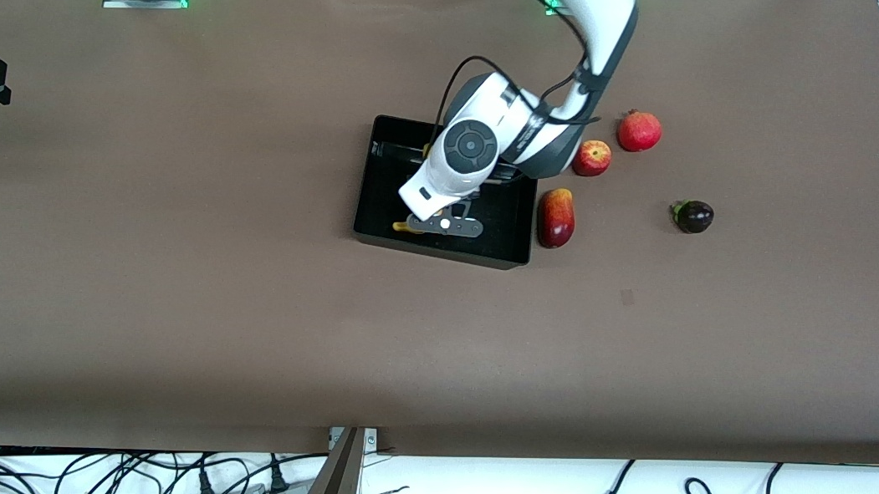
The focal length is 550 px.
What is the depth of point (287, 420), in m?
0.971
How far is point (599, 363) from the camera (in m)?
1.007
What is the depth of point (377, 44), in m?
1.219
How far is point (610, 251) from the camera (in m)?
1.075
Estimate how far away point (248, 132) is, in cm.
116.0
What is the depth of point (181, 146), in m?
1.147
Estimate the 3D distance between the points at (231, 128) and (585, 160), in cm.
72.7
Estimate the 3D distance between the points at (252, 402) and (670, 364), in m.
0.767
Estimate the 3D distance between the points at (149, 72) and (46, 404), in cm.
69.2
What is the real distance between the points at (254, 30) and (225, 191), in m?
0.389
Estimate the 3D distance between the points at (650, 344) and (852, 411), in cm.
36.3
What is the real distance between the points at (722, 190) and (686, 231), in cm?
13.0
